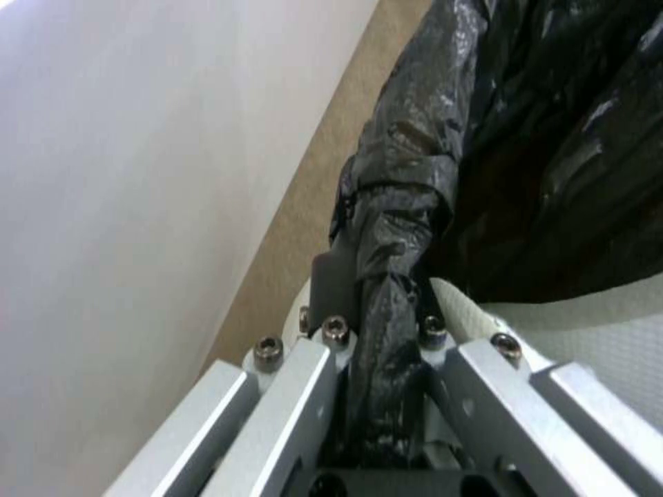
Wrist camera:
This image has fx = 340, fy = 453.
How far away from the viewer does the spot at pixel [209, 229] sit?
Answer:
0.343m.
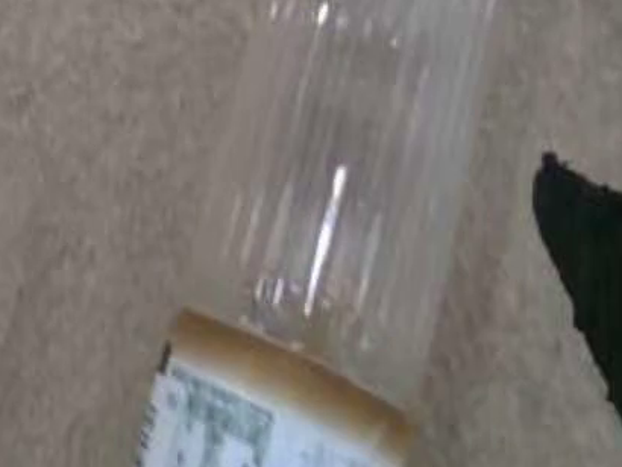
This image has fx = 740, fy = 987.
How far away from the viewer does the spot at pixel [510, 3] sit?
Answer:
0.202m.
